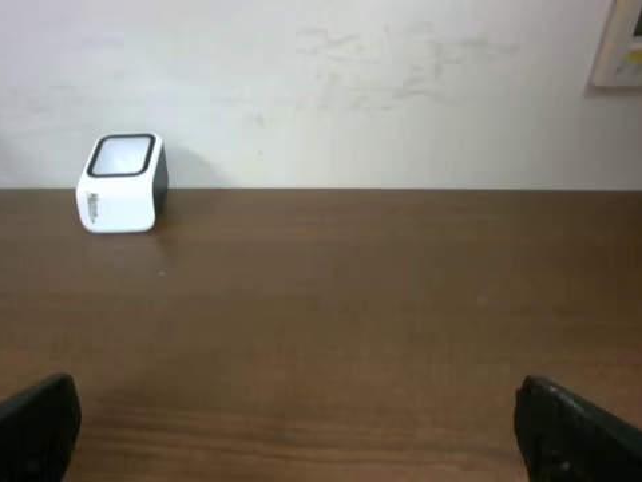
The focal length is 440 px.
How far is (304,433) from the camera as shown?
28.1 centimetres

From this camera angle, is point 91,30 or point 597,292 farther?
point 91,30

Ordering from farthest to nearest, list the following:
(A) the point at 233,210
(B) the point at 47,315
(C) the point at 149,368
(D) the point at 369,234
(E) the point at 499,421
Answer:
1. (A) the point at 233,210
2. (D) the point at 369,234
3. (B) the point at 47,315
4. (C) the point at 149,368
5. (E) the point at 499,421

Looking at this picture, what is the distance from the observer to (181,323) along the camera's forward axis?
0.371m

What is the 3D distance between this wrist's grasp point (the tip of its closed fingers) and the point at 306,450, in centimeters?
20.1

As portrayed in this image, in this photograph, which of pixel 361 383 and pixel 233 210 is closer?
pixel 361 383

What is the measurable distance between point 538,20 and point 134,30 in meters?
0.492

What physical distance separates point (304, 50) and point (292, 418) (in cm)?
43.7

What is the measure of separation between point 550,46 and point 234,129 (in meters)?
0.409

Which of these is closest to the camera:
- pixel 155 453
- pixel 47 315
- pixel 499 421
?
pixel 155 453

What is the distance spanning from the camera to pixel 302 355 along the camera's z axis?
0.342m

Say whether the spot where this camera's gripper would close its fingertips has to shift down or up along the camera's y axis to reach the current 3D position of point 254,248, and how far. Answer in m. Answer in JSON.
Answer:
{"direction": "up", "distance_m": 0.026}

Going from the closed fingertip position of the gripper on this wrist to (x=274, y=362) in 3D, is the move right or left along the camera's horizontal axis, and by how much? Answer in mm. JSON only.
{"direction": "left", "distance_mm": 29}

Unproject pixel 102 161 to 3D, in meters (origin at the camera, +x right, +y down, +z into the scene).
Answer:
(-0.270, -0.098, 0.516)

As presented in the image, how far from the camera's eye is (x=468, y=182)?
0.631 meters

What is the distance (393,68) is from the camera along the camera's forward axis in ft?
1.818

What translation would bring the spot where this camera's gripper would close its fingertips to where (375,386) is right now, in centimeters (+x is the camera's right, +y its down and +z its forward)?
(4.5, 7.1, 22.3)

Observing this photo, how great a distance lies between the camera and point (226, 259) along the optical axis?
18.31 inches

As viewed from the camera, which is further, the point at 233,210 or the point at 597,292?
the point at 233,210

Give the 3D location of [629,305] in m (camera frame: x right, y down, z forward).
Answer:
(0.275, 0.058, 0.405)

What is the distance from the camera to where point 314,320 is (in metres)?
0.379

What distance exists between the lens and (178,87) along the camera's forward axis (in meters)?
0.563

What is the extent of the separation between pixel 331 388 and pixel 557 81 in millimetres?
490

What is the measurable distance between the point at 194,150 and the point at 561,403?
0.591 metres

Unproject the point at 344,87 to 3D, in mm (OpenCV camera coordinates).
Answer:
(29, -199, 565)

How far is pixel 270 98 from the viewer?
571mm

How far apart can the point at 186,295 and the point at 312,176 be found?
28.6cm
